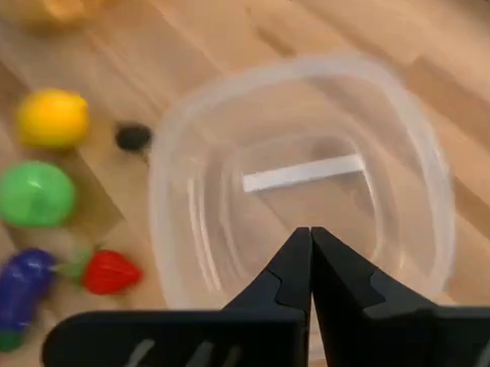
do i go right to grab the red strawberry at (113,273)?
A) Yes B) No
B) No
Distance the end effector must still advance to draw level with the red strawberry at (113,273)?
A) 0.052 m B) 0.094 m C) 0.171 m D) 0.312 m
B) 0.094 m
